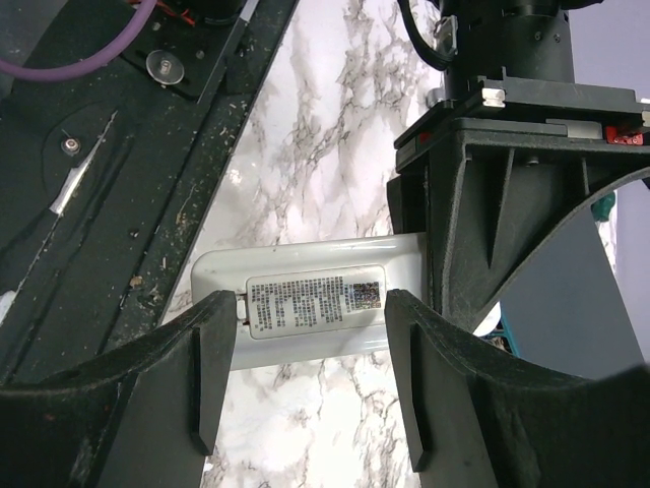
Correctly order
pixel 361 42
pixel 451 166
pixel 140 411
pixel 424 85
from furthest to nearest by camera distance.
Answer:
pixel 424 85
pixel 361 42
pixel 451 166
pixel 140 411

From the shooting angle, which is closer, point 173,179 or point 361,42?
point 173,179

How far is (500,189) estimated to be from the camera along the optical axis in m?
0.154

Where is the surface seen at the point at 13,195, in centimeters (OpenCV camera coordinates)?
(-21.0, -3.4, 26.3)

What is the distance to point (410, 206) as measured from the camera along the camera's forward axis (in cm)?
19.3

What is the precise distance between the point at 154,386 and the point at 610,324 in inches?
27.08

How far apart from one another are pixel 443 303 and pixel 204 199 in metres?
0.246

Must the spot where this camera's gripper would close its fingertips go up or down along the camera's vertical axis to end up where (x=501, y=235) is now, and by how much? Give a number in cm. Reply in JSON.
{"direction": "up", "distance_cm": 2.4}

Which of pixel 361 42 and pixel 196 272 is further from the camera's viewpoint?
pixel 361 42

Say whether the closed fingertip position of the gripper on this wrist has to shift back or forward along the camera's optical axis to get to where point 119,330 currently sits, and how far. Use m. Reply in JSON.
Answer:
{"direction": "forward", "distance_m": 0.137}

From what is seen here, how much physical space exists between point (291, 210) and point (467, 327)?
0.812 ft

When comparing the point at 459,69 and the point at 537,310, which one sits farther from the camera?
the point at 537,310

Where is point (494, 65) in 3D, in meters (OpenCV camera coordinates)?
(0.071, -0.077, 0.169)

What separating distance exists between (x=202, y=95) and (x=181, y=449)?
325 mm

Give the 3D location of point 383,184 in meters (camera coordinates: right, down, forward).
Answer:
(0.062, -0.069, 0.447)

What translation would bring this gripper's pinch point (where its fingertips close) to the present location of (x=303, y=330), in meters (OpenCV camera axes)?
(-0.003, 0.013, 0.006)

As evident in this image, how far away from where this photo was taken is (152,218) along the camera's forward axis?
0.313 m

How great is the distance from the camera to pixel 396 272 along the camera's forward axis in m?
0.163

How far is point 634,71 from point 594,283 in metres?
0.344

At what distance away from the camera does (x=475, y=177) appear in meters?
0.158

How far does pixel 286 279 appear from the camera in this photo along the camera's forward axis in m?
0.156

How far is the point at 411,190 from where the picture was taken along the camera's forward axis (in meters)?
0.194

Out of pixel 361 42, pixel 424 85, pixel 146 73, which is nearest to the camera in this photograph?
pixel 146 73

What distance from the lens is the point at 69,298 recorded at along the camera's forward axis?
0.273 meters

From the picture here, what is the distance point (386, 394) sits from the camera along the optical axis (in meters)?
0.401

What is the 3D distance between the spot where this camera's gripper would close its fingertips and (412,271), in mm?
45

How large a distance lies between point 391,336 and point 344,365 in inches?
10.23
